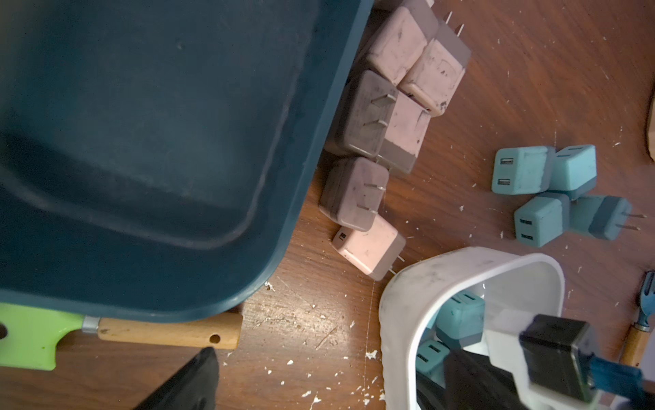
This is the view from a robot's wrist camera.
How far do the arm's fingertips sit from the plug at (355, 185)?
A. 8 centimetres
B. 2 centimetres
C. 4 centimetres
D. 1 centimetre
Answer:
A
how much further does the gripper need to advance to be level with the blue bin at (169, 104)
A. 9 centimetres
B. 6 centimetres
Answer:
A
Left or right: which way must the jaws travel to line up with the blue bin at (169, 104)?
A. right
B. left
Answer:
B
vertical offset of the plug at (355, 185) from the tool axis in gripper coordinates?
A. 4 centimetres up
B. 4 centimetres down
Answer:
A
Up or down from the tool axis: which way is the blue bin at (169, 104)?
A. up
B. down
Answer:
A
